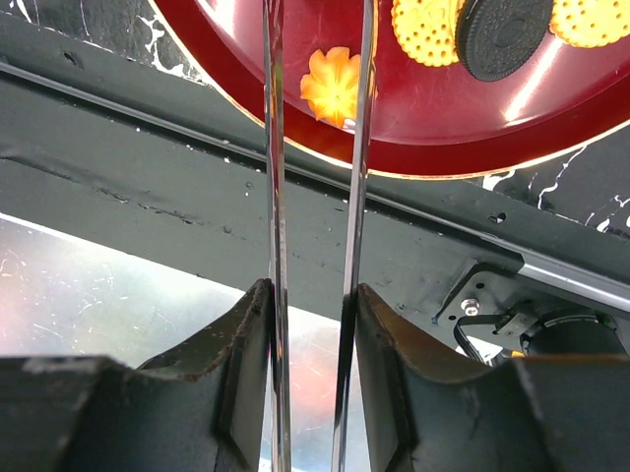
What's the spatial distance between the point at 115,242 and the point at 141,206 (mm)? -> around 50 mm
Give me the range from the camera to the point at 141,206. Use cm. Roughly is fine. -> around 29 cm
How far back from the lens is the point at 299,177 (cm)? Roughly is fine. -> around 27 cm
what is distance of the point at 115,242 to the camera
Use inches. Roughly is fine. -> around 13 in
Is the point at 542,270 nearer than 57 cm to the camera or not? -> yes
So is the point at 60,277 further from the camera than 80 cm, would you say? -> no
